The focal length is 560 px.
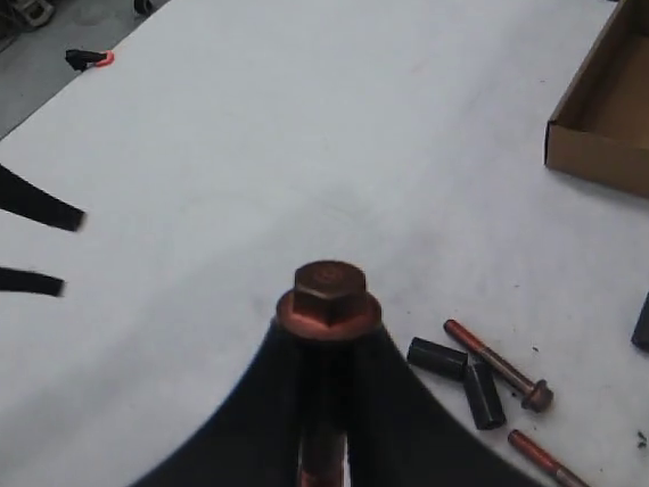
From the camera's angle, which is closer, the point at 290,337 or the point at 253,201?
the point at 290,337

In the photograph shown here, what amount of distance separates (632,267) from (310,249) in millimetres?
216

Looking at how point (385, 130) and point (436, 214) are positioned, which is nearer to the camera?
point (436, 214)

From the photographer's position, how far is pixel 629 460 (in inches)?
12.06

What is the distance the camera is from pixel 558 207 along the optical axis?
1.270 feet

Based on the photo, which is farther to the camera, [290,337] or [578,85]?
[578,85]

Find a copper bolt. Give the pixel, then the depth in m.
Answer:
[328, 295], 0.098 m

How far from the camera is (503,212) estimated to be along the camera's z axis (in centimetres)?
39.7

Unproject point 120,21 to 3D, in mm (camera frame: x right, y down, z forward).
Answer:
(-742, -808, 1989)

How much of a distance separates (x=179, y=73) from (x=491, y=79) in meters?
0.311

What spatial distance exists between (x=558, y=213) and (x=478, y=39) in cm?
18.9

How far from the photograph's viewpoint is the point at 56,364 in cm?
42.9

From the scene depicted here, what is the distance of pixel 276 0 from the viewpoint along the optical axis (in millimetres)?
586

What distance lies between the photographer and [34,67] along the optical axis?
196.5 cm

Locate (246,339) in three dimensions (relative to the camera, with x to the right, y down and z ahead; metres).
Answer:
(-0.055, 0.068, 0.399)

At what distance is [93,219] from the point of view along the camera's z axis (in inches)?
19.42

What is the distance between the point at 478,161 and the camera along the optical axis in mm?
422
